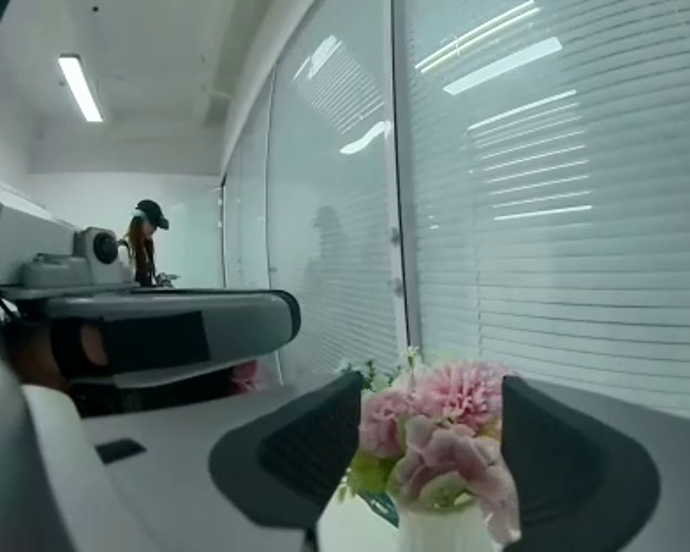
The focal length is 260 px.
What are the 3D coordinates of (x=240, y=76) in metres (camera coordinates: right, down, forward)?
(-1.441, -2.360, 2.818)

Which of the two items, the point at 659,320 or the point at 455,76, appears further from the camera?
the point at 455,76

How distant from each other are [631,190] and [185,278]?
441.1 centimetres

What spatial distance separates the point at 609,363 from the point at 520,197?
27.3 centimetres

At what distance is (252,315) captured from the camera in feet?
0.363

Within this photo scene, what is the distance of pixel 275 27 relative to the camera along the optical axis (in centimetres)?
153.3

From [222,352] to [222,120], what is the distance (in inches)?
191.79

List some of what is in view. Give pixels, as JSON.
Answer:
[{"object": "flowers", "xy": [435, 438]}]

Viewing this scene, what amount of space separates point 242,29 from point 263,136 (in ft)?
6.149

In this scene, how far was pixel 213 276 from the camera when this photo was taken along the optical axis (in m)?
3.898

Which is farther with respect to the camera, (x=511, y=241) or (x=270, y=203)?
(x=270, y=203)

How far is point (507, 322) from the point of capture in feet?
1.210

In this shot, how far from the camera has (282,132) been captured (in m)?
1.241

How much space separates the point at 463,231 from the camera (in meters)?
0.423

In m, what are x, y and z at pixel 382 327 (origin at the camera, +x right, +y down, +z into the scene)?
(0.088, 0.126, 0.641)

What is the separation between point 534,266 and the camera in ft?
1.044

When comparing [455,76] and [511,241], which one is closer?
[511,241]

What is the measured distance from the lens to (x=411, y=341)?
0.555 metres
